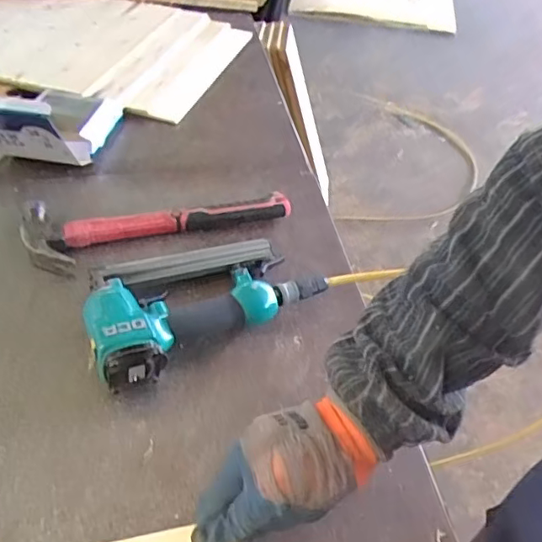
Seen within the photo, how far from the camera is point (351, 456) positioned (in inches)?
16.58

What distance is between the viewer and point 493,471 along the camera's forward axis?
1312 mm

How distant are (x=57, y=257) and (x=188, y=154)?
0.307 metres

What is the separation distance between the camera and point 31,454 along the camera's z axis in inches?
19.72

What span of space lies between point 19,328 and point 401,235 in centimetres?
142.0

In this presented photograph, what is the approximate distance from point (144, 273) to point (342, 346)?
260mm

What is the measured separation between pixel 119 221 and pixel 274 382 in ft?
0.953

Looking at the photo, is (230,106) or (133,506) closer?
(133,506)

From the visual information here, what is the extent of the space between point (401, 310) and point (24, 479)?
0.348 meters

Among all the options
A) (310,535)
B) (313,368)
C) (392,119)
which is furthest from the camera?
(392,119)

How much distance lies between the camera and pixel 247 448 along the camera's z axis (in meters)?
0.427

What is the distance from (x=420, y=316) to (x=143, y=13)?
107.7cm

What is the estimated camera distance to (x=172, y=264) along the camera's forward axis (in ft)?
2.111

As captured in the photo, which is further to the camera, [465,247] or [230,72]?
[230,72]

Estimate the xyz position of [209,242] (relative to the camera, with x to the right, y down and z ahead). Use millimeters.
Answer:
(-78, -36, 720)

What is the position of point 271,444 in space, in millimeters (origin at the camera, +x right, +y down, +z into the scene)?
(0, 126, 409)

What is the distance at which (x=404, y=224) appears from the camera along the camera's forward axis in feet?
6.204

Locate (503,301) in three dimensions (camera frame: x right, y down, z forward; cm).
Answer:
(16.1, 2.1, 39.2)

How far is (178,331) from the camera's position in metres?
0.589

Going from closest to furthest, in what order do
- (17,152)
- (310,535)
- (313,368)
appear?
1. (310,535)
2. (313,368)
3. (17,152)

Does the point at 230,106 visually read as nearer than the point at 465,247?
No

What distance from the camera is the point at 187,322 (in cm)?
59.2

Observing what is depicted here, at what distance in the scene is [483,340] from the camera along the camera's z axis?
0.404 meters
